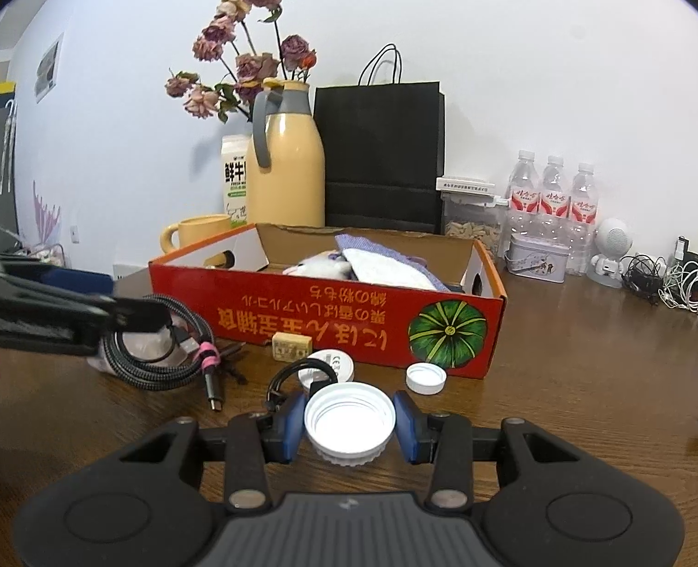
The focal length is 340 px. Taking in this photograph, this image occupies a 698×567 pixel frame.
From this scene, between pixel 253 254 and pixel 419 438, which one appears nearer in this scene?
pixel 419 438

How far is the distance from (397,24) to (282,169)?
44.7cm

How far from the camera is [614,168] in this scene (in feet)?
1.696

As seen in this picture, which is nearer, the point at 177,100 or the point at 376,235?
the point at 376,235

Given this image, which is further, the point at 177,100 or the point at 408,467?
the point at 177,100

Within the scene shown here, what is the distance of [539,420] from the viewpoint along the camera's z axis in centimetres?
20.3

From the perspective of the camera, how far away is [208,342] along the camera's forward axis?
0.800 feet

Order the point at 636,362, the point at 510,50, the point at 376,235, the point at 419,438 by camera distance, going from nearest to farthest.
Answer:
the point at 419,438 → the point at 636,362 → the point at 376,235 → the point at 510,50

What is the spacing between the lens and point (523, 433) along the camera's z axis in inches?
2.99

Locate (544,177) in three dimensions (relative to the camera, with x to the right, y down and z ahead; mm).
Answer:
(381, -218, 576)

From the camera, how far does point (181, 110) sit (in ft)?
2.773

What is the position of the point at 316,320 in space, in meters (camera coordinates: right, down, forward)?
(-0.026, 0.030, 0.270)

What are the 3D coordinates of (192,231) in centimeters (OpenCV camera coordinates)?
(-25.2, -8.8, 51.2)

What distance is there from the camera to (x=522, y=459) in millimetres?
64

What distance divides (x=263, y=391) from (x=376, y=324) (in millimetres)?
98

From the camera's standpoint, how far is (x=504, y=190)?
2.071 feet

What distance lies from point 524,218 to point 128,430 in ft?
2.188

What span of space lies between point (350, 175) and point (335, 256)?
1.140ft

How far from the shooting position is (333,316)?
10.42 inches

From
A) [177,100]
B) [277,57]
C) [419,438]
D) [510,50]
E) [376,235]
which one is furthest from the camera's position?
[177,100]

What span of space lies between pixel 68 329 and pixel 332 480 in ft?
0.489

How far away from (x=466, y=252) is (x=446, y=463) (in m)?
0.404

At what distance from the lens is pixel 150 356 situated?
21.9 cm
